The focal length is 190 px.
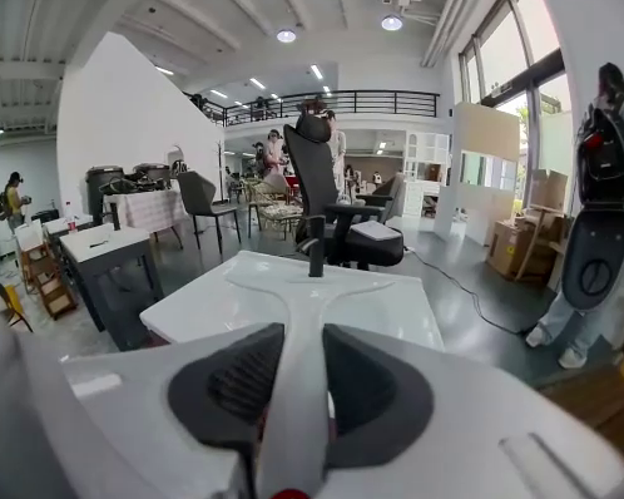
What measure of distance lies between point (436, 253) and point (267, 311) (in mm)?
2279

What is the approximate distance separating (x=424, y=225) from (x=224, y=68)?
824.1 cm

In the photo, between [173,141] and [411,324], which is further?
[173,141]

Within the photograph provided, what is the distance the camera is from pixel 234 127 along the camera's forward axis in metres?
5.66

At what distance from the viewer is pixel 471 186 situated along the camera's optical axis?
2060mm

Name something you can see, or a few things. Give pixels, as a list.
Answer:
- white handle (297, 376)

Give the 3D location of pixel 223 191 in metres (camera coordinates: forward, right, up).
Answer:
(4.747, -2.436, 1.579)

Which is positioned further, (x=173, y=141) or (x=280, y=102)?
(x=280, y=102)

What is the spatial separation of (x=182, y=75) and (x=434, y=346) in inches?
398.33

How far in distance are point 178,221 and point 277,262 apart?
1718 mm

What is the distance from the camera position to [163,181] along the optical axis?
59.94 inches

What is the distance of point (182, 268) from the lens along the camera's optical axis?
151.7cm

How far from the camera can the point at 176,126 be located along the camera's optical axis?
3.02 metres

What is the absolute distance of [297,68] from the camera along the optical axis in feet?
15.89

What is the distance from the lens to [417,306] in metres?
0.42

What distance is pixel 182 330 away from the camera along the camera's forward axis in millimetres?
324

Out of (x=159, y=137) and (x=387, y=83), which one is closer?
(x=159, y=137)

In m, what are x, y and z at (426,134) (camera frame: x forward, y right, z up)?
(3.407, 2.583, 2.484)
